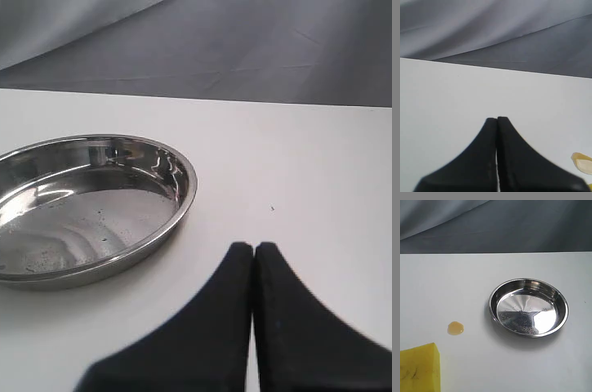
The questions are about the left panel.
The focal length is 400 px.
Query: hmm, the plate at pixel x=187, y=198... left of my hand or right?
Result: left
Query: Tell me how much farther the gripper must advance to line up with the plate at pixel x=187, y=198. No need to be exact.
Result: 10in
